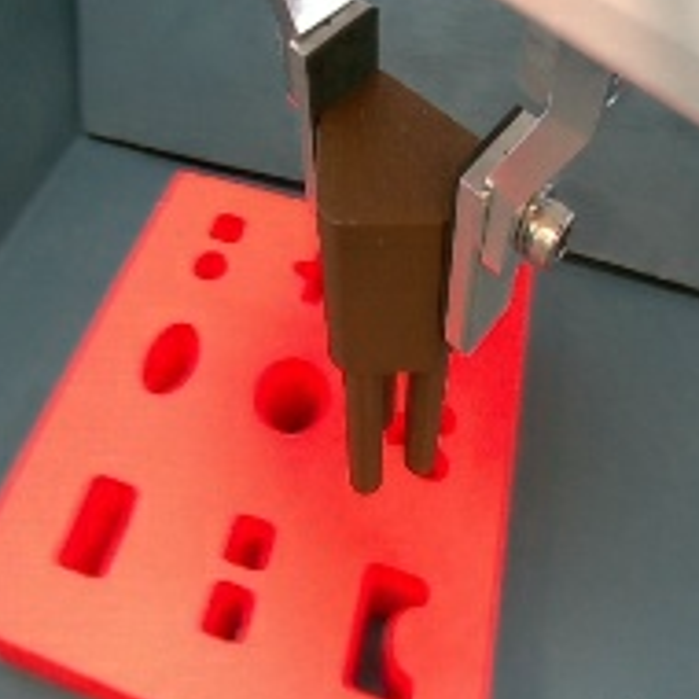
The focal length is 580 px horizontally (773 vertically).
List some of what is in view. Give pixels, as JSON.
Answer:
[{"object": "red block", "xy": [130, 505]}]

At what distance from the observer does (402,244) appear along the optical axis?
0.405 feet

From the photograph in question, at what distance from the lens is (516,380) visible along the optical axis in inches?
11.80

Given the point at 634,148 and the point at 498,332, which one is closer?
the point at 498,332

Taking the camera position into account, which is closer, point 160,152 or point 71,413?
point 71,413

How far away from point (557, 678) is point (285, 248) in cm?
23.0

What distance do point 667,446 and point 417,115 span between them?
0.279m

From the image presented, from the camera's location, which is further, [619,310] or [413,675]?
[619,310]

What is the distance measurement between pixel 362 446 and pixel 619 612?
0.191 m

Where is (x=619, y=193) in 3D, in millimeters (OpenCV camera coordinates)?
(185, -80, 385)

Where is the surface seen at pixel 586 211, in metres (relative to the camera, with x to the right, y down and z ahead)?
(0.165, -0.072, 0.394)

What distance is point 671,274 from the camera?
388 millimetres

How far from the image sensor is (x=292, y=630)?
0.240 meters

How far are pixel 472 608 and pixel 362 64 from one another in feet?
0.582

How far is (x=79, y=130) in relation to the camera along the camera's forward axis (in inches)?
18.88

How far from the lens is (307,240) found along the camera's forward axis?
0.349m

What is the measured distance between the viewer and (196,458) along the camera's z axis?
28.0 centimetres

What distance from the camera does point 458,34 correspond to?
0.395 metres
